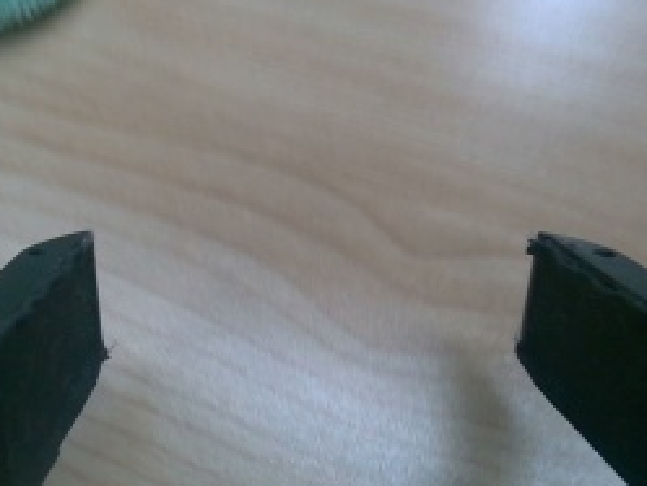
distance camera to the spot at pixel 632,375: 76 mm
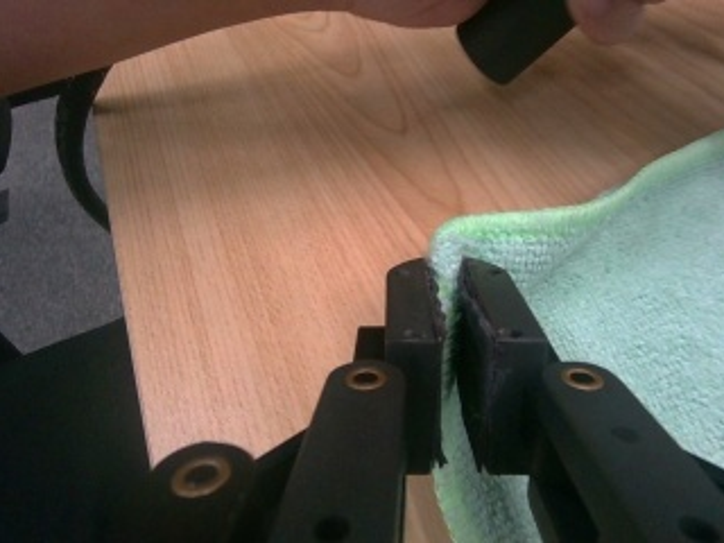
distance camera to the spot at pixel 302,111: 184 mm
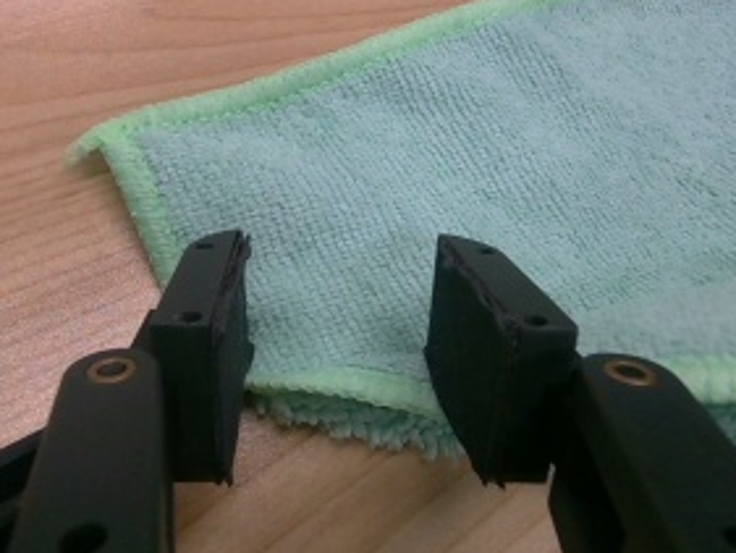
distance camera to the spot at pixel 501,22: 162 mm
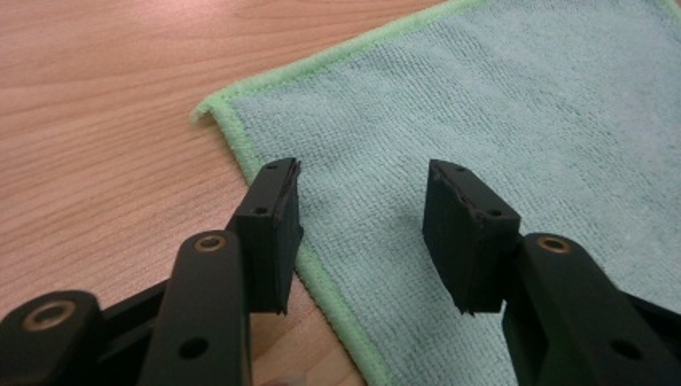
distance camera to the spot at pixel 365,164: 111 mm
